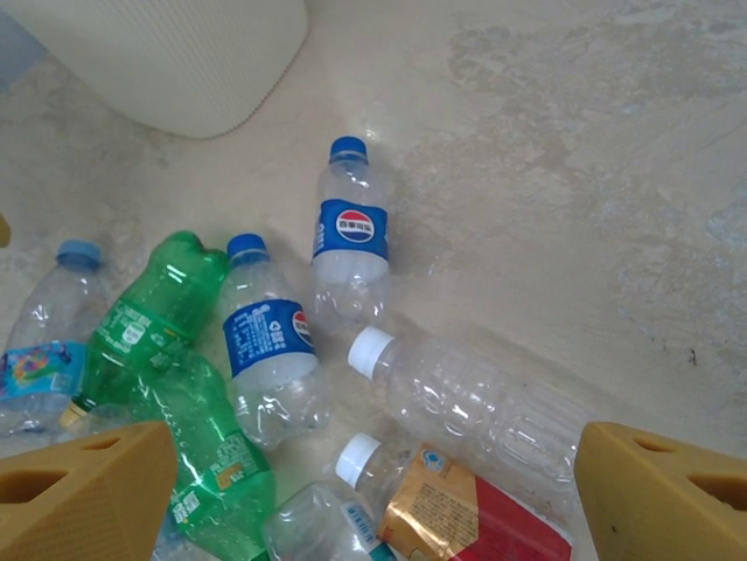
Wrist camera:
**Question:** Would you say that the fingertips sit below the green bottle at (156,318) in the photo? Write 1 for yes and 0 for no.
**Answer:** 1

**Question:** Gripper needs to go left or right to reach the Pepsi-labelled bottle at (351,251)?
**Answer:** left

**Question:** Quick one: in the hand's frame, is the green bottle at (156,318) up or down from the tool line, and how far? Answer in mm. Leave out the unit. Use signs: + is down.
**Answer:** 97

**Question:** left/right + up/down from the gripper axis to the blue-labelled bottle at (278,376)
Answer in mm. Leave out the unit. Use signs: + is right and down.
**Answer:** [-60, 112]

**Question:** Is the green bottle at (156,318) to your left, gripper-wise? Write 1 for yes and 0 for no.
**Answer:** 1

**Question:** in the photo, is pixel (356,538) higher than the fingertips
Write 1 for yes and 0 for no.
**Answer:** 0

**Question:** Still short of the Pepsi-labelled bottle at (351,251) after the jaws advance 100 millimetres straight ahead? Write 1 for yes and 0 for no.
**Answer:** 1

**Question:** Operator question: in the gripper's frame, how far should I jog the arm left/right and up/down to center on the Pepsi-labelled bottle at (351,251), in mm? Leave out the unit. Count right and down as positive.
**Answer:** [-16, 52]

